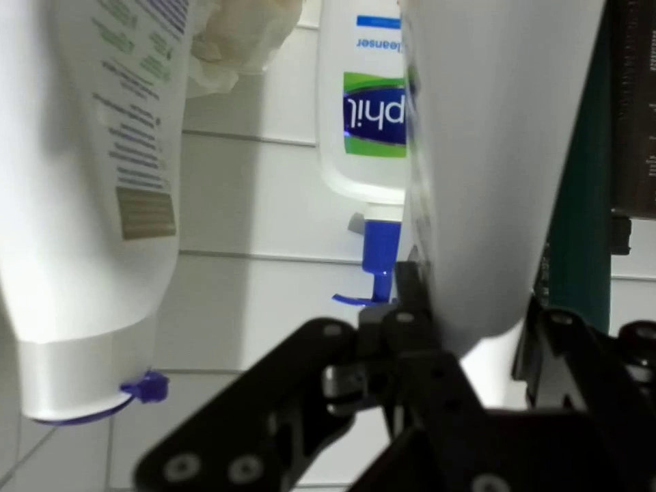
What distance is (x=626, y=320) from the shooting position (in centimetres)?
35.0

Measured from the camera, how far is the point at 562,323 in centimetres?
12.2

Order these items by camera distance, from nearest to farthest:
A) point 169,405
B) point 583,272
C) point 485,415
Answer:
point 485,415, point 583,272, point 169,405

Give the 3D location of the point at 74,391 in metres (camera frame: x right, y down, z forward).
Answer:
(-0.074, 0.043, 0.152)

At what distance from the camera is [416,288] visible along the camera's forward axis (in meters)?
0.146

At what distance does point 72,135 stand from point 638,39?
0.969 feet

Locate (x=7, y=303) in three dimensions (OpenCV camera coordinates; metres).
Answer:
(-0.087, 0.016, 0.144)

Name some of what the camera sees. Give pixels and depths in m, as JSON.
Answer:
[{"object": "white bottle", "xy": [495, 158], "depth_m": 0.122}]

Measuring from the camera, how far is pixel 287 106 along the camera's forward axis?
319mm

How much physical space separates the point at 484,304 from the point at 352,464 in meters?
0.232

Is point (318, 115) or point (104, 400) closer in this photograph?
point (104, 400)

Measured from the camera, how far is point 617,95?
277mm

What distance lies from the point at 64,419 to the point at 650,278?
0.370 m

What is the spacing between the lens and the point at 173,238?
195 millimetres

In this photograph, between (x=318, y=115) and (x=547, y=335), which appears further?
(x=318, y=115)

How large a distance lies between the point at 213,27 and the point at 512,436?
0.247m

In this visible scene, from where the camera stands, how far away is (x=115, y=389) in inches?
6.46

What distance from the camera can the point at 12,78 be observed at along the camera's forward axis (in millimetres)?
127
